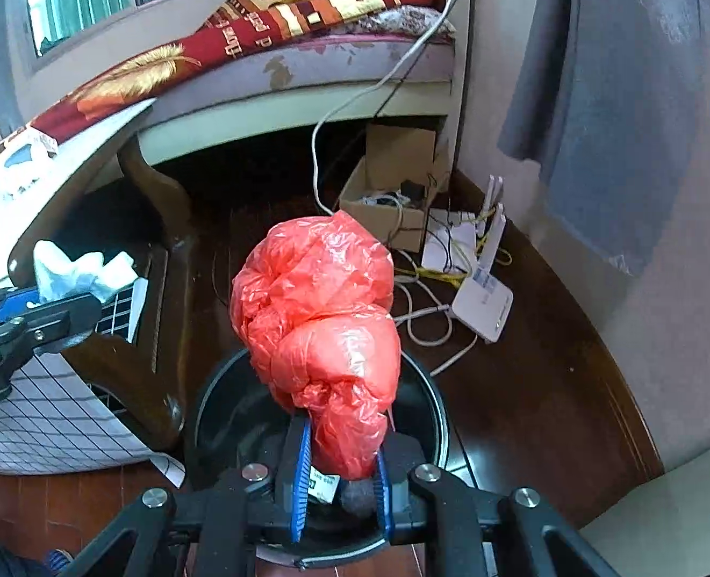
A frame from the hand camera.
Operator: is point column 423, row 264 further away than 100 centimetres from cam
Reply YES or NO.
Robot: NO
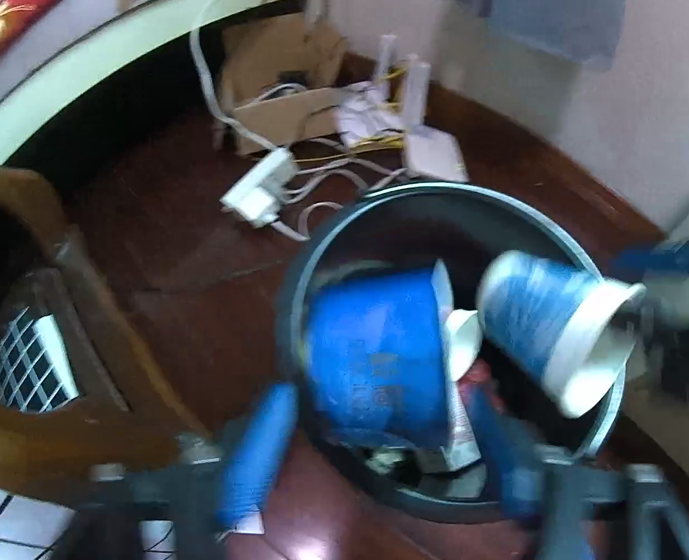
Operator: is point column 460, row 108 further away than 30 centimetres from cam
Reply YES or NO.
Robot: YES
